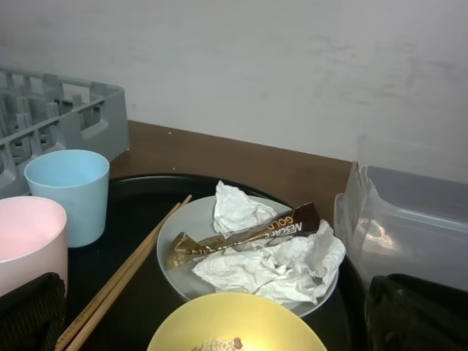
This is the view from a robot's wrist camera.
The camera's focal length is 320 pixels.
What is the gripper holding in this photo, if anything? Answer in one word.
Nothing
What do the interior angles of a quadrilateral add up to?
The interior angles of a quadrilateral add up to 360 degrees.
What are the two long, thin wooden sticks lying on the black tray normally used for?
They look like chopsticks, which are normally used for picking up food.
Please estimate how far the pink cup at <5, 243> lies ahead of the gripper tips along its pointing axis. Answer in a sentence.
Along where the gripper points, the separation between its tips and the pink cup at <5, 243> is 0.135 m.
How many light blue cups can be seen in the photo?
There is one light blue cup.
